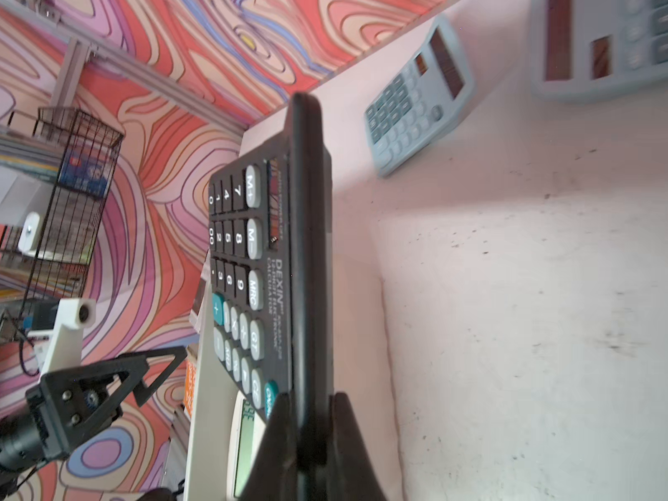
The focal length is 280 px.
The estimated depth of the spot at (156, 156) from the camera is 0.665 m.
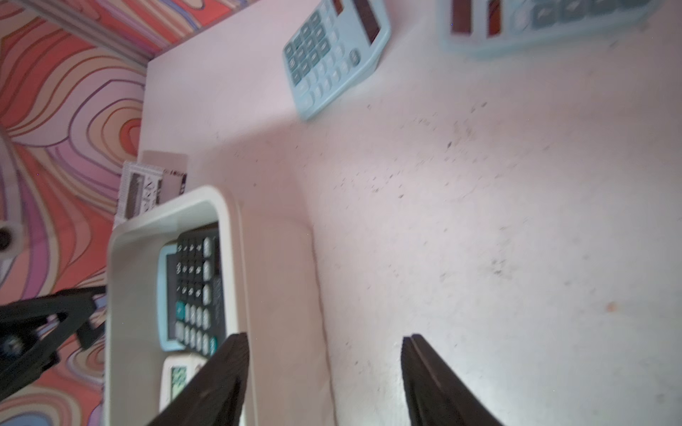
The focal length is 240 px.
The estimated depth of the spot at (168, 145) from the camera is 0.514 m.
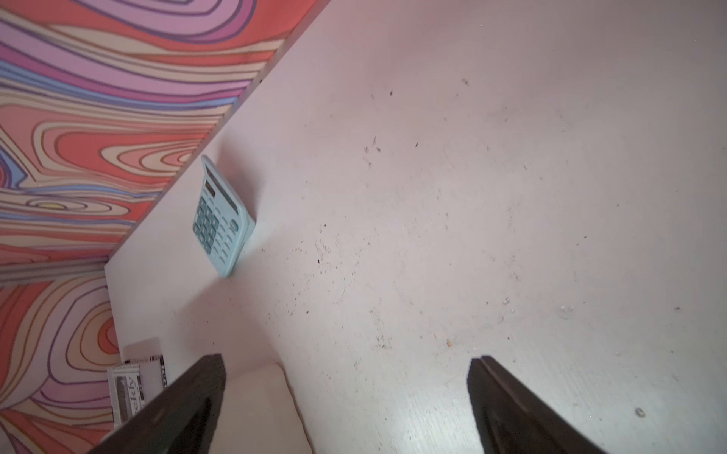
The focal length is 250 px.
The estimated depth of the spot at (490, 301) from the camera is 0.226 m.
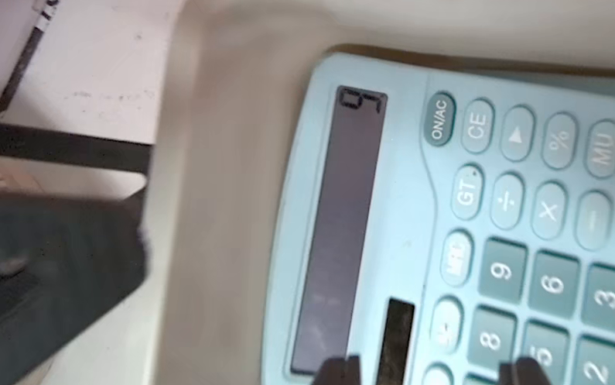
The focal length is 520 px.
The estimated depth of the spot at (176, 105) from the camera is 0.166 m.
